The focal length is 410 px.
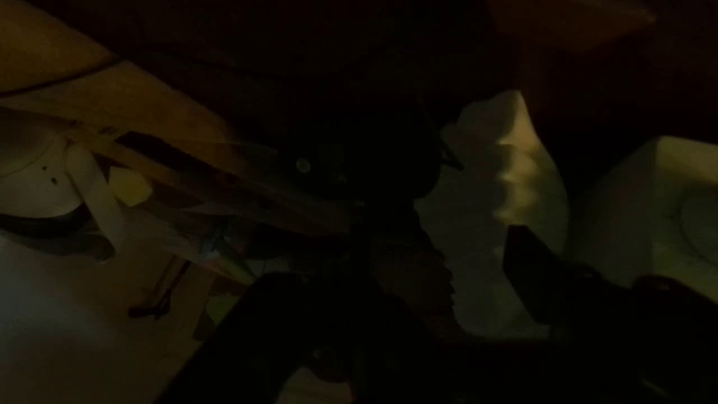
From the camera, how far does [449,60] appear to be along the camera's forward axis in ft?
0.68

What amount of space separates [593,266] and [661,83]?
0.302ft

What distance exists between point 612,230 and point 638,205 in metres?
0.02

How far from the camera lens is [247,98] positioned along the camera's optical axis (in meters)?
0.28

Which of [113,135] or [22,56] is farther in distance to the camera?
[113,135]

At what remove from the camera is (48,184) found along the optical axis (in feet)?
1.08

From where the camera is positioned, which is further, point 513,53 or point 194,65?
point 194,65

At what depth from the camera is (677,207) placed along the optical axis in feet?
0.58

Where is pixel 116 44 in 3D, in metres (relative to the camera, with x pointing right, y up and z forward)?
(-0.154, 0.100, 0.258)

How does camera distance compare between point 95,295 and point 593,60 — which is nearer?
point 593,60

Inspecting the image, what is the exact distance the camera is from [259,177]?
342 millimetres

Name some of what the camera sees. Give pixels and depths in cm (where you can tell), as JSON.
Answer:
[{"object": "thin dark cable", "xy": [60, 80]}, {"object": "pale sheet", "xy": [482, 252], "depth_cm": 22.1}]

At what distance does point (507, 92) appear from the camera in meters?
0.21

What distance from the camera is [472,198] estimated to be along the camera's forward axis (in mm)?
223

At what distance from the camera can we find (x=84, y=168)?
351 mm

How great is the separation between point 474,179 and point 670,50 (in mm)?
99

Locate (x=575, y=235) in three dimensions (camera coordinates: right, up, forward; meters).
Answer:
(0.122, -0.019, 0.236)

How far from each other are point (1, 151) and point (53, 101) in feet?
0.27
